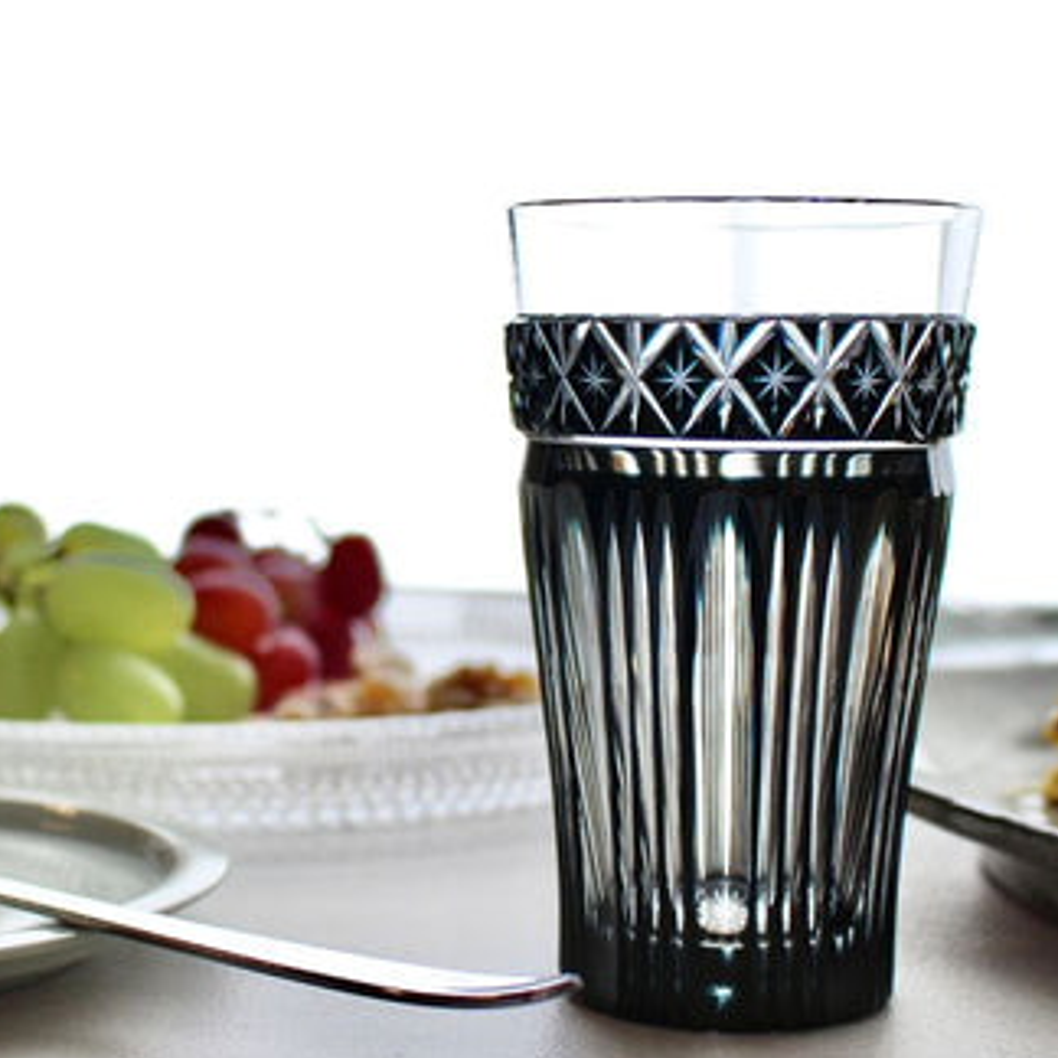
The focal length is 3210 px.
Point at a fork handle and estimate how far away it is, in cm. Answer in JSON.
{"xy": [256, 948], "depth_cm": 48.9}
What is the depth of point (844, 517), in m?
0.496
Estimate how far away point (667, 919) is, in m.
0.506
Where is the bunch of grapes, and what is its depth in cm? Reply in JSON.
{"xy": [102, 622], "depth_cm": 70.2}
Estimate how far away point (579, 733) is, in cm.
51.2
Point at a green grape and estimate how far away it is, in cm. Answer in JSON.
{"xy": [119, 602], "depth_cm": 70.3}
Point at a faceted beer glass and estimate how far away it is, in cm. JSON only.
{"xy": [736, 579], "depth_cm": 49.7}
